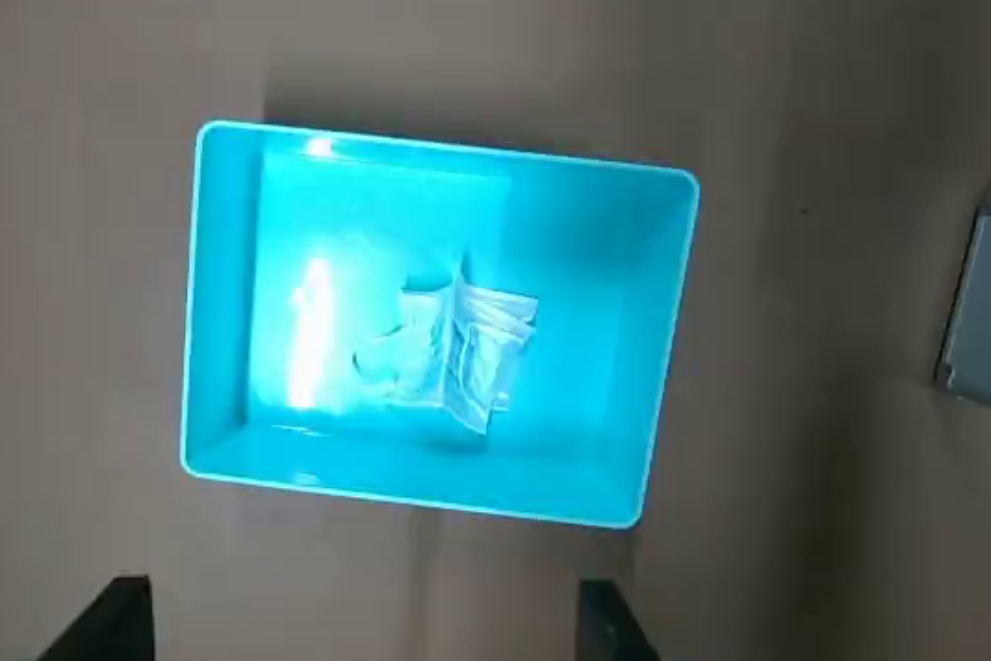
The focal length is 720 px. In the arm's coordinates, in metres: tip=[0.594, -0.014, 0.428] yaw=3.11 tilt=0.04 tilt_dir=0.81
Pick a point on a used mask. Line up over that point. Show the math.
Used mask: at (451, 357)
Where the gripper would land: (422, 335)
Offset right in the image ~ 0.024 m
Offset up in the image ~ -0.016 m
Image right, in the arm's axes = (cos(yaw), sin(yaw)) = (cos(3.11), sin(3.11)) = (-1.000, 0.032)
Image up, in the arm's axes = (-sin(yaw), cos(yaw)) = (-0.032, -1.000)
Move = offset right * image right + offset up * image up = 0.024 * (-1.000, 0.032) + (-0.016) * (-0.032, -1.000) = (-0.023, 0.017) m
New position = tip + move = (0.594, -0.014) + (-0.023, 0.017) = (0.571, 0.003) m
Distance to move = sqrt((-0.023)**2 + 0.017**2) = 0.029 m
Lined up to begin with (within 0.02 m)? 0.029 >= 0.02, so no
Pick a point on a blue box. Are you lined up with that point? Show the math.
Blue box: at (405, 479)
Where the gripper would land: (422, 335)
Offset right in the image ~ -0.011 m
Offset up in the image ~ -0.098 m
Image right, in the arm's axes = (cos(yaw), sin(yaw)) = (cos(3.11), sin(3.11)) = (-1.000, 0.032)
Image up, in the arm's axes = (-sin(yaw), cos(yaw)) = (-0.032, -1.000)
Move = offset right * image right + offset up * image up = -0.011 * (-1.000, 0.032) + (-0.098) * (-0.032, -1.000) = (0.014, 0.098) m
New position = tip + move = (0.594, -0.014) + (0.014, 0.098) = (0.608, 0.084) m
Distance to move = sqrt(0.014**2 + 0.098**2) = 0.099 m
Lined up (within 0.02 m)? 0.099 >= 0.02, so no
